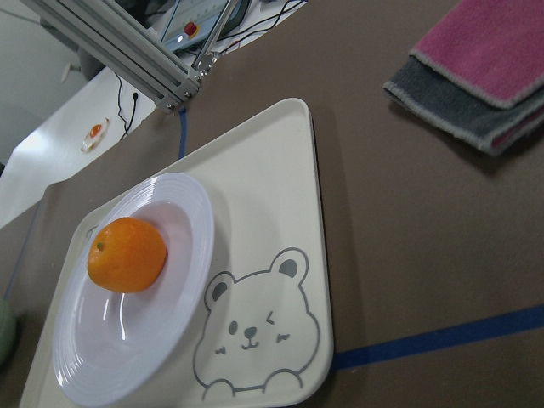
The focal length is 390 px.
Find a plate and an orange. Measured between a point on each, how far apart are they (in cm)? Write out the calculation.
Plate: at (114, 337), depth ~ 35.3 cm
Orange: at (127, 254), depth ~ 33.9 cm
Gap across the image ~ 7.9 cm
Depth gap = 35.3 - 33.9 = 1.4 cm
Total distance = sqrt(gap across the image**2 + depth gap**2) = sqrt(7.9**2 + 1.4**2) = 8.0 cm
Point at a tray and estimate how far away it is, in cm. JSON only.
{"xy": [265, 303], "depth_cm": 28.7}
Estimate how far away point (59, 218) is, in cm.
57.7
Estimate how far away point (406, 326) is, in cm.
22.4
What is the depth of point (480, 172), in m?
0.241
